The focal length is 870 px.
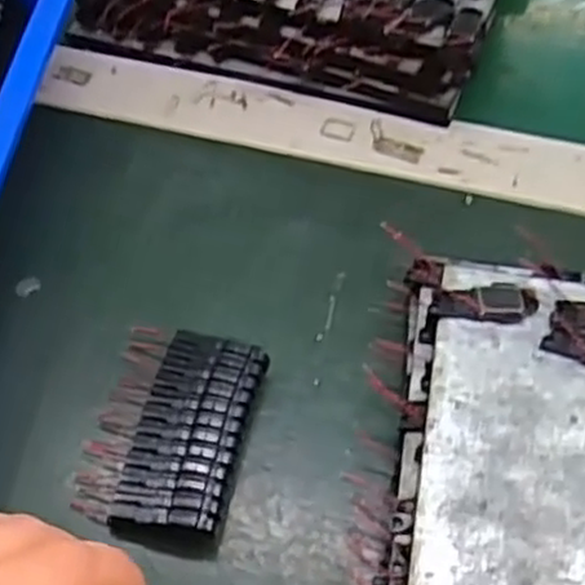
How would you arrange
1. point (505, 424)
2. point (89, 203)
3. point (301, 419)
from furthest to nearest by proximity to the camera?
point (89, 203) → point (301, 419) → point (505, 424)

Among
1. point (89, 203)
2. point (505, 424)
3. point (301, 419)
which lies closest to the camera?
point (505, 424)

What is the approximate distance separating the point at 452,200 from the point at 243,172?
0.310 feet

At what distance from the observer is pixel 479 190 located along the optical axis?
0.401 m

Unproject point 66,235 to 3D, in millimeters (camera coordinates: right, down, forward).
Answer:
(-99, -25, 380)

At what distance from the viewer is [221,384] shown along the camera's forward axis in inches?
12.71

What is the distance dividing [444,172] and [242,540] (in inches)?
7.62

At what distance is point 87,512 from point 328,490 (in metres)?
0.089

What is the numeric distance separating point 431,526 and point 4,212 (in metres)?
0.227

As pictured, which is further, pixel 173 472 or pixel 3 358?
pixel 3 358

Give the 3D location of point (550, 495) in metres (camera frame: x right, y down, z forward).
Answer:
(0.084, 0.066, 0.291)

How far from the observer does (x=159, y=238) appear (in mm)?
385

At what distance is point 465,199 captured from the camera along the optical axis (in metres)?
0.398

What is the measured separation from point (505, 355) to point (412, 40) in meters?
0.157

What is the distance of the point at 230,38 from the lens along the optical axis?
42.5cm

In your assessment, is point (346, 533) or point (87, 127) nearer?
point (346, 533)

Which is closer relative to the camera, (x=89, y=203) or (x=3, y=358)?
(x=3, y=358)

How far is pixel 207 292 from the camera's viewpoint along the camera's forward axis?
1.223 feet

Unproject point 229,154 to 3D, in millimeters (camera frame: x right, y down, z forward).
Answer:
(-30, -64, 410)

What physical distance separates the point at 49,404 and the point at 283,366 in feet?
0.307

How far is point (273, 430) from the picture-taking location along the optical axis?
0.332m

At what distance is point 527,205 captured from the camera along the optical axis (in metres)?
0.398

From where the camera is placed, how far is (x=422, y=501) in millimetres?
287
